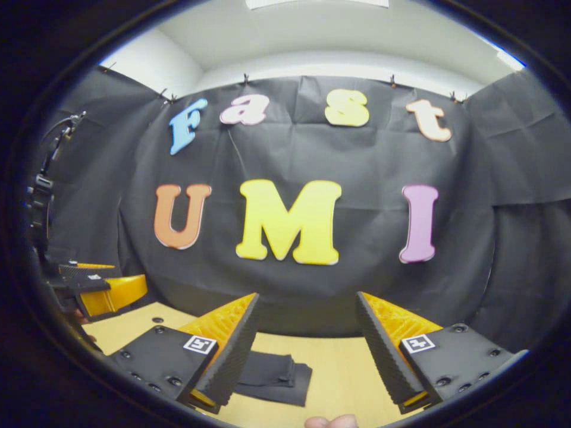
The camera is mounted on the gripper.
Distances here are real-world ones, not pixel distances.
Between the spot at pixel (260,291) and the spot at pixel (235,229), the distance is twenty-five centimetres.
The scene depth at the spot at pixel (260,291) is fifty-nine centimetres.
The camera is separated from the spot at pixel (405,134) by sixty-one centimetres.
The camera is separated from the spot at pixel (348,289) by fifty-five centimetres.
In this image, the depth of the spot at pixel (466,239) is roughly fifty centimetres.
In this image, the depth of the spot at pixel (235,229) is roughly sixty-two centimetres.
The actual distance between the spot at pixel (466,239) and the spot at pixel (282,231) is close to seventy-three centimetres.
